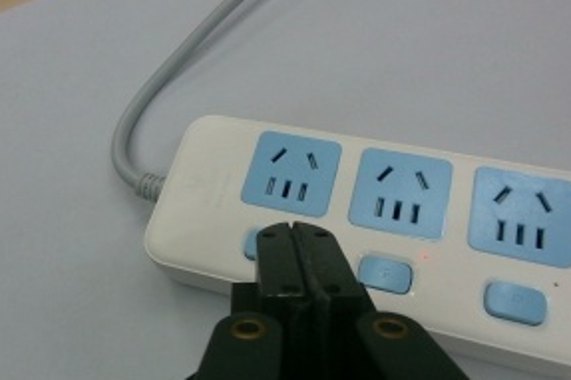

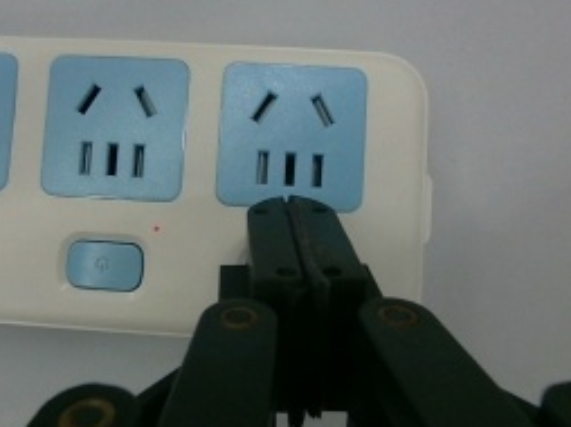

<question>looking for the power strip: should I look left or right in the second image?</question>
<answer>left</answer>
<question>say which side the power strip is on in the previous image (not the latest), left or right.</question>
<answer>right</answer>
